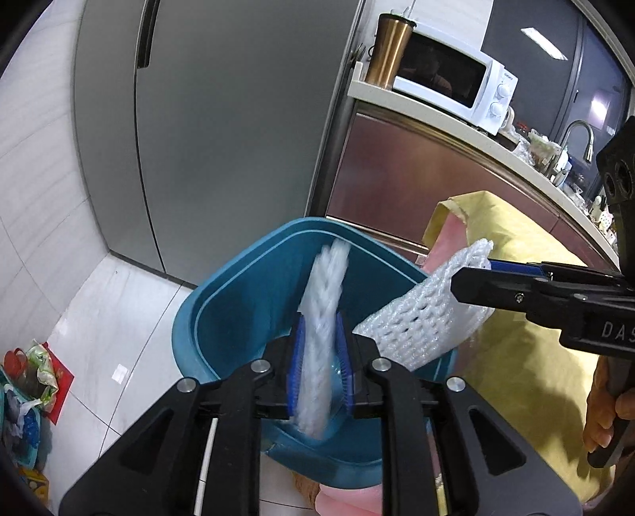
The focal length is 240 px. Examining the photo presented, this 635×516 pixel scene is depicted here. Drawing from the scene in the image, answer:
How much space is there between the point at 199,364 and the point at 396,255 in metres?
0.19

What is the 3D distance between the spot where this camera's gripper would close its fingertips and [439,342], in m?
0.09

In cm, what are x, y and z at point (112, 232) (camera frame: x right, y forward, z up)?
(-84.8, 72.8, 10.1)

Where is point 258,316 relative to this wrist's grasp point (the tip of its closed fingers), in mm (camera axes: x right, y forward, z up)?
(-68, 132, -31)

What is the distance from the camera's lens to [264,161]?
1.617ft

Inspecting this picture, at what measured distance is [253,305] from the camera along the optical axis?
242 millimetres

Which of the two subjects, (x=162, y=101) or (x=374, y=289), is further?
(x=162, y=101)

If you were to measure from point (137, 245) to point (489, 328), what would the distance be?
103.8 cm

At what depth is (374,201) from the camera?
62.1 cm

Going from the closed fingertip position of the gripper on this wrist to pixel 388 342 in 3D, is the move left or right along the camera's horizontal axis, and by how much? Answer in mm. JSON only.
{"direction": "right", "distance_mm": 47}

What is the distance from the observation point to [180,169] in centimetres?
52.4

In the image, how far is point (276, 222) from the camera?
60.0 centimetres

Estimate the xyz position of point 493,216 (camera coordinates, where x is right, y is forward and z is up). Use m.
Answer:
(0.240, 0.271, 0.056)

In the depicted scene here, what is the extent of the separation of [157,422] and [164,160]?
2.156 feet

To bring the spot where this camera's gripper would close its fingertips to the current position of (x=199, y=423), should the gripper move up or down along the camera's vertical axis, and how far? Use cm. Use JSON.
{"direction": "down", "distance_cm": 1.8}

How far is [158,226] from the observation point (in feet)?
2.19

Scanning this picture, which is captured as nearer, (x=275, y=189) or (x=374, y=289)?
(x=374, y=289)

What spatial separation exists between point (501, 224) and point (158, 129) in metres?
0.72

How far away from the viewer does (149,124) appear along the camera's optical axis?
439 millimetres

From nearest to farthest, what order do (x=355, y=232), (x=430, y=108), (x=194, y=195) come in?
(x=355, y=232) → (x=430, y=108) → (x=194, y=195)

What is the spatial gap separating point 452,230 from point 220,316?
0.41 m

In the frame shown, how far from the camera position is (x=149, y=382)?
599 millimetres

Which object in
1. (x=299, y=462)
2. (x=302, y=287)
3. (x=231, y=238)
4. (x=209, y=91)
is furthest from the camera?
(x=231, y=238)

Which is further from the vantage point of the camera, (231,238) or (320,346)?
(231,238)

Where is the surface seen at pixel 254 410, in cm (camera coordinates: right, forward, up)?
(-1.9, 5.9, -4.4)

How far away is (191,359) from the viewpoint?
12.2cm

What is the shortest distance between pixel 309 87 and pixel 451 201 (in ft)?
1.12
